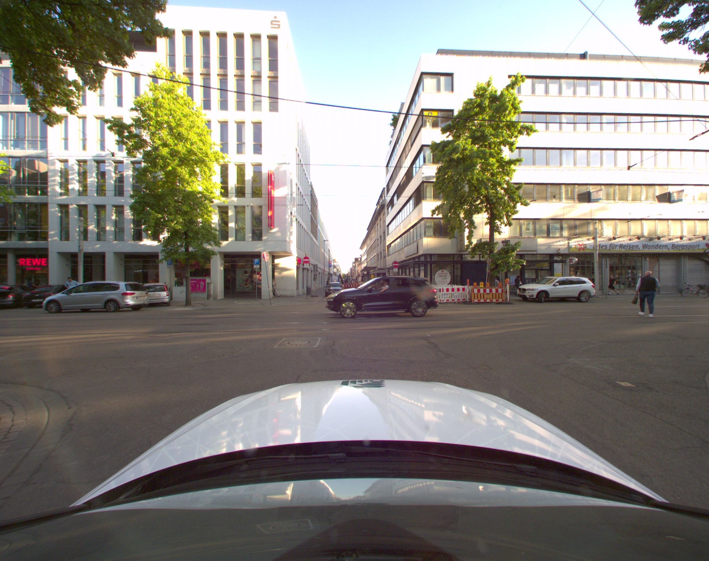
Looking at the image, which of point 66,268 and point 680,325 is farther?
point 66,268

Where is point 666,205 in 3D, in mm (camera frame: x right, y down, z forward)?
(27295, -6392, 23560)

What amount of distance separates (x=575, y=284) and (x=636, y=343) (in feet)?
47.1

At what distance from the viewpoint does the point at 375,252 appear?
58.2 metres

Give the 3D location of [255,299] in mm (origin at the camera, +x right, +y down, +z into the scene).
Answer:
(-8402, 1615, 21362)

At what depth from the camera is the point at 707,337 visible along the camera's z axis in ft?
22.1

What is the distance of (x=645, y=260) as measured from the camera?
24.0m

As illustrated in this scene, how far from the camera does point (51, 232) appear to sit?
2047cm

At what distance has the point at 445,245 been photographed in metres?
22.5

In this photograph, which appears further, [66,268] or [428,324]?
[66,268]

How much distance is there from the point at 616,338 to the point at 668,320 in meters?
5.00

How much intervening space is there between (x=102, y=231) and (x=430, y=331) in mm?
26845

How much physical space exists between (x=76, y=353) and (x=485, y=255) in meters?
21.2

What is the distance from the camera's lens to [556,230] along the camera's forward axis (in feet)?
77.9

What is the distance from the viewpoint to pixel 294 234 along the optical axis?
25.2m

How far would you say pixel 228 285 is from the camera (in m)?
24.8

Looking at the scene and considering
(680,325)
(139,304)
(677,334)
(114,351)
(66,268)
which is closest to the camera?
(114,351)

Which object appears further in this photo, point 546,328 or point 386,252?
point 386,252

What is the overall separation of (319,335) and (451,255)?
2222cm

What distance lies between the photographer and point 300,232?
28648 millimetres

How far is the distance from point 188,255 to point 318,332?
47.0ft

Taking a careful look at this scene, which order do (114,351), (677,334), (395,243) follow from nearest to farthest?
(114,351) < (677,334) < (395,243)

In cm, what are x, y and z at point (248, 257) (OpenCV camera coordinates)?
(-1041, -198, 2491)
